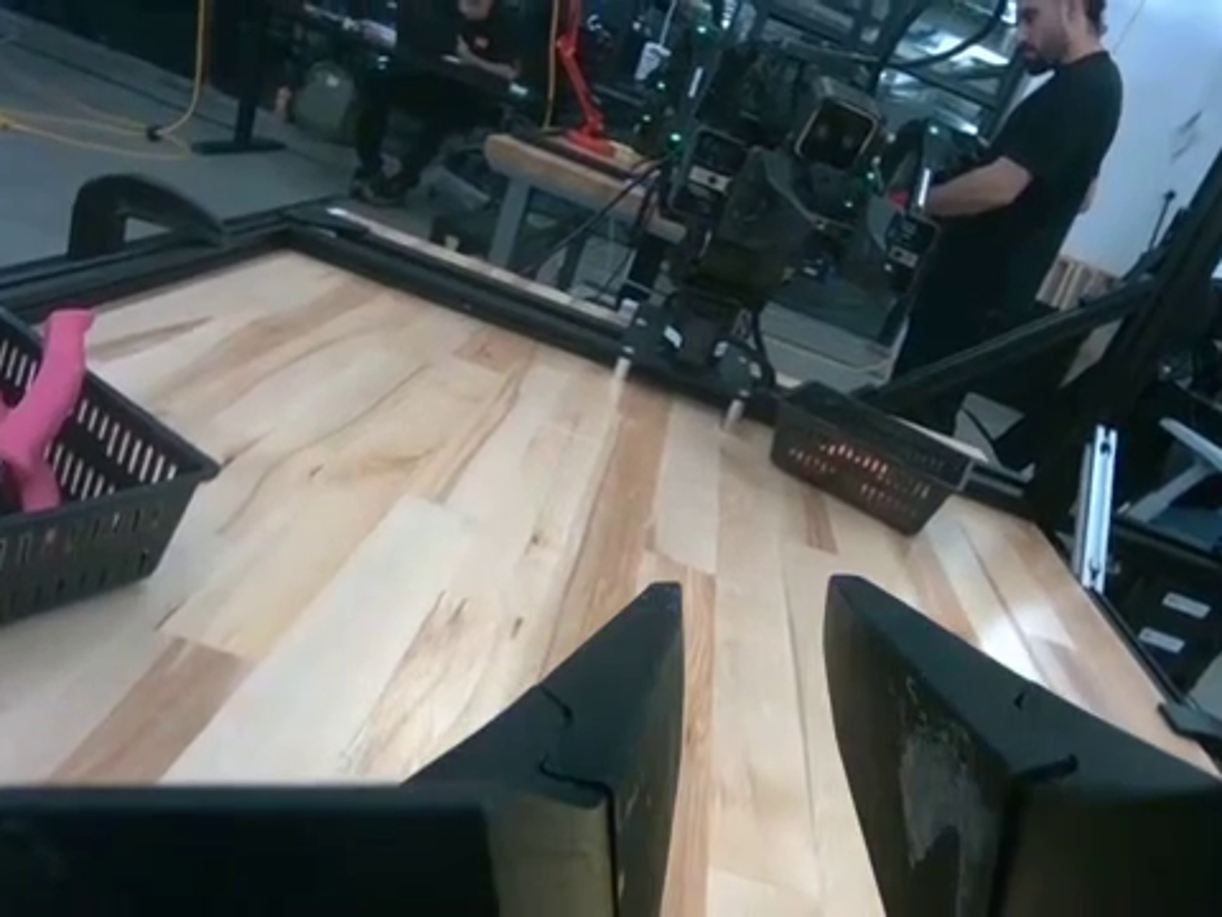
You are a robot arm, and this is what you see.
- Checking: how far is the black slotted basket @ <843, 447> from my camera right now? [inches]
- approx. 24.8 in
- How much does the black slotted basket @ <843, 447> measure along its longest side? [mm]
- approx. 139 mm
